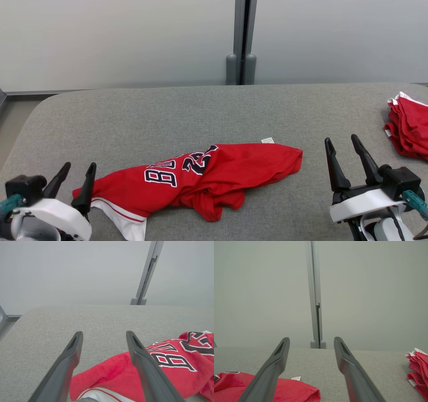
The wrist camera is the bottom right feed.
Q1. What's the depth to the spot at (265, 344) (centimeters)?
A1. 85.0

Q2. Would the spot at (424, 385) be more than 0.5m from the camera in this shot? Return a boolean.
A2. False

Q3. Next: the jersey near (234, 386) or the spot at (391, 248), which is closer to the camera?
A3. jersey near (234, 386)

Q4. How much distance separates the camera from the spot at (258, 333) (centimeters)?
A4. 82.1

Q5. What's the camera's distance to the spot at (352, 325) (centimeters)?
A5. 71.2

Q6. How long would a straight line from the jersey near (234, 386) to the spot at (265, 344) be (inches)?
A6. 27.7

